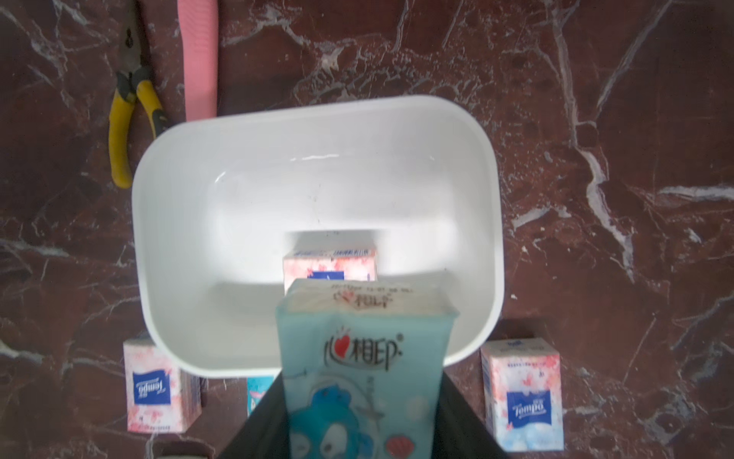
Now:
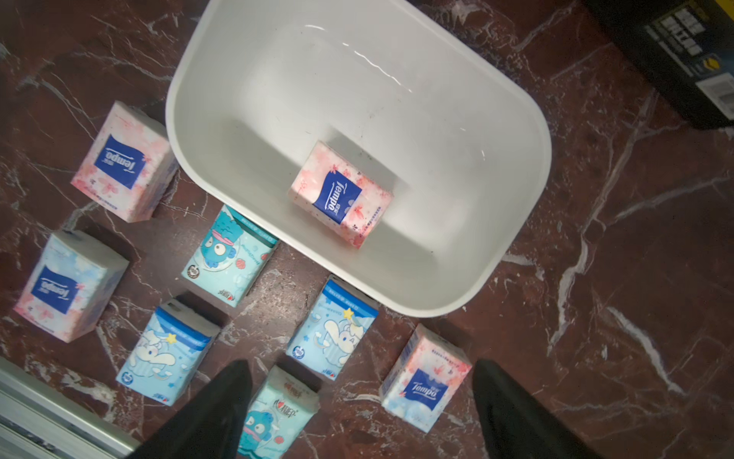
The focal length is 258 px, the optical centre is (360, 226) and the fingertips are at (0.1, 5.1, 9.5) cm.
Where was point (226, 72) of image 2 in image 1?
[183, 261]
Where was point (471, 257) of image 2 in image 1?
[477, 255]
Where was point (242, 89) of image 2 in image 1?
[205, 258]
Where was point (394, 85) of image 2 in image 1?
[317, 161]
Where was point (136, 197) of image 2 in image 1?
[178, 407]
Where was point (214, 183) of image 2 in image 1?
[219, 365]
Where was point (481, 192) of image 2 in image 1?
[451, 187]
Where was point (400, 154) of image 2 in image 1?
[359, 210]
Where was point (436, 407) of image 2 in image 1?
[552, 419]
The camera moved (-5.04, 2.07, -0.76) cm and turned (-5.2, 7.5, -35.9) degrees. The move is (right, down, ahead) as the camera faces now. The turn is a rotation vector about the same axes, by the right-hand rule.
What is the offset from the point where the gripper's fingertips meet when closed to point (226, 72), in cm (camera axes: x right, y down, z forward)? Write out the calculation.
Same point in image 1: (183, 261)
Lens distortion: small
Corrected for the turn = (183, 261) rotated by (5.2, -7.5, 35.9) degrees = (150, 107)
Disparity in x = 150 - 226 = -76 px
Pixels from centre = 150 - 360 = -210 px
Depth = (focal length * move right - pixels from centre * move ahead) / disparity = (258 * (-5.04) - (-210) * (-0.76)) / (-76) = (-1300.32 - 159.6) / (-76) = -1459.92 / (-76) = 19.2 cm
Right of the camera ≈ -10.0 cm
Down from the camera ≈ -10.7 cm
Offset = (right, down, depth) - fingertips = (-10.0, -10.7, 19.2) - (0.1, 5.1, 9.5) = (-10.1, -15.8, 9.7) cm
Would closing now pinch that exact spot? no
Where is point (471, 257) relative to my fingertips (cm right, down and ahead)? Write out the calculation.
Same point in image 1: (477, 255)
Lens distortion: small
Corrected for the turn = (477, 255) rotated by (5.2, -7.5, 35.9) degrees = (409, 282)
Disparity in x = 409 - 471 = -62 px
Pixels from centre = 409 - 360 = 49 px
Depth = (focal length * move right - pixels from centre * move ahead) / disparity = (258 * (-5.04) - 49 * (-0.76)) / (-62) = (-1300.32 - (-37.24)) / (-62) = -1263.08 / (-62) = 20.4 cm
Right of the camera = (x - centre x) * depth / focal length = (471 - 360) * 20.4 / 258 = 8.8 cm
Down from the camera = (y - centre y) * depth / focal length = (257 - 226) * 20.4 / 258 = 2.5 cm
Offset = (right, down, depth) - fingertips = (8.8, 2.5, 20.4) - (0.1, 5.1, 9.5) = (8.7, -2.6, 10.9) cm
Would closing now pinch that exact spot? no
